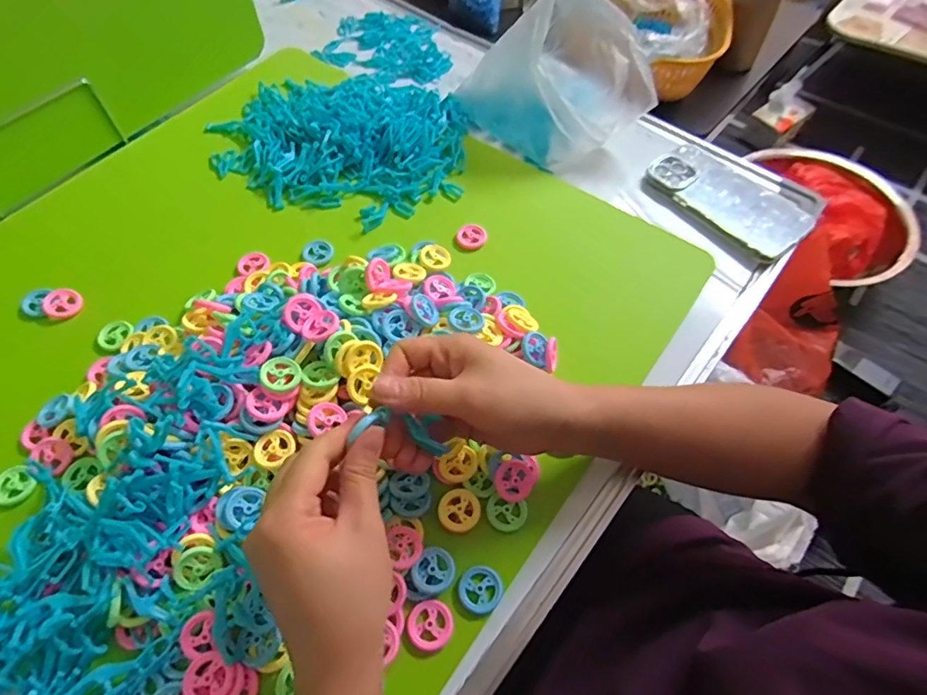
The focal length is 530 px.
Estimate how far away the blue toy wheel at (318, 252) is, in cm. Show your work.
Edge pixels: (301, 252), (334, 252)
Actual span across the view ≈ 3.3 cm
Span in pixels = 334 - 301 = 33 px
Distance = focal length × actual span / span in pixels = 530 × 3.3 / 33 = 53.0 cm
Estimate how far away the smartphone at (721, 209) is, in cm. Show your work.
Edge pixels: (660, 155), (797, 243)
Actual span across the view ≈ 17.5 cm
Span in pixels = √((797 - 660)² + (243 - 155)²) = 163 px
Distance = focal length × actual span / span in pixels = 530 × 17.5 / 163 = 56.9 cm
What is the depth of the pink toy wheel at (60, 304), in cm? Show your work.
Edge pixels: (41, 305), (83, 305)
Actual span across the view ≈ 3.9 cm
Span in pixels = 83 - 41 = 42 px
Distance = focal length × actual span / span in pixels = 530 × 3.9 / 42 = 49.2 cm
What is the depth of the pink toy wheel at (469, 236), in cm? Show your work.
Edge pixels: (454, 237), (488, 237)
Actual span across the view ≈ 3.4 cm
Span in pixels = 488 - 454 = 34 px
Distance = focal length × actual span / span in pixels = 530 × 3.4 / 34 = 53.0 cm
